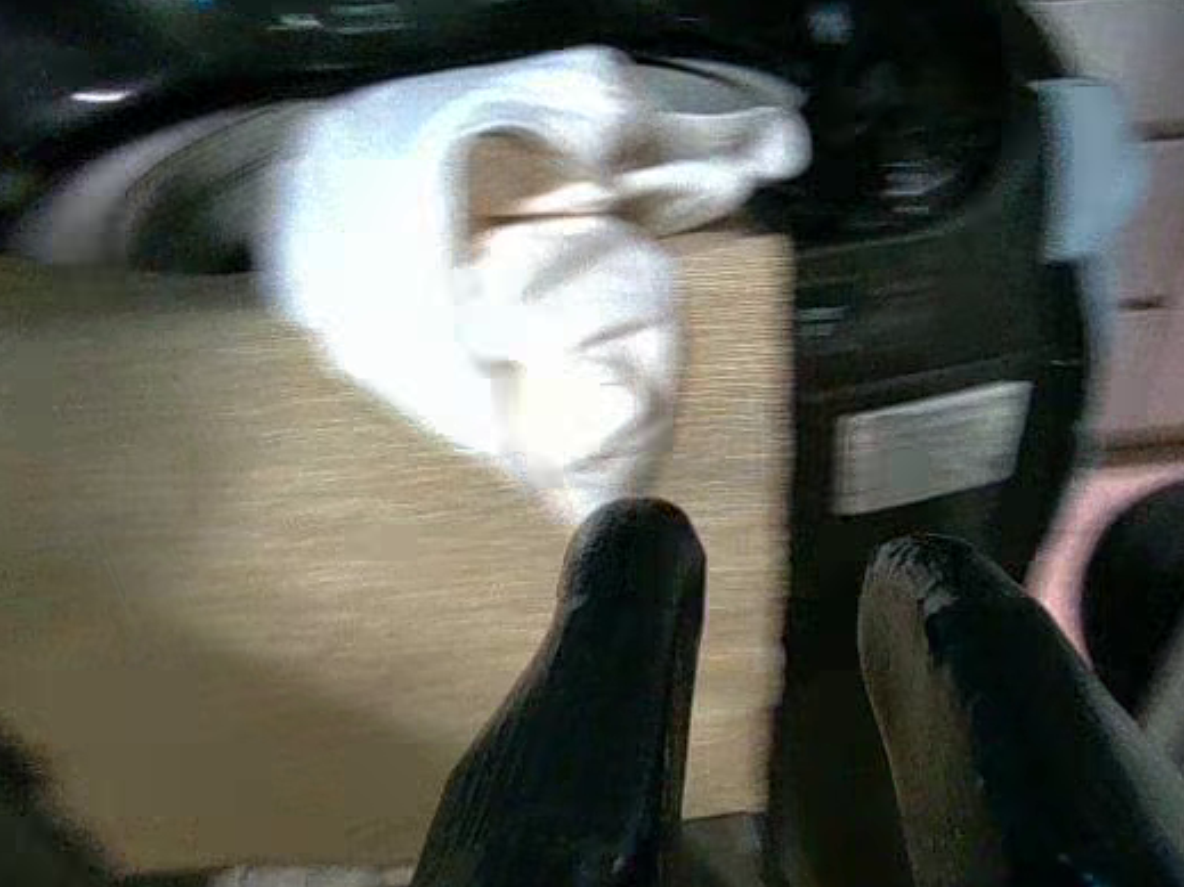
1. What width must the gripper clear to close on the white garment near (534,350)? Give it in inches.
4.7 in
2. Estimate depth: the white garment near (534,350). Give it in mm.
289 mm
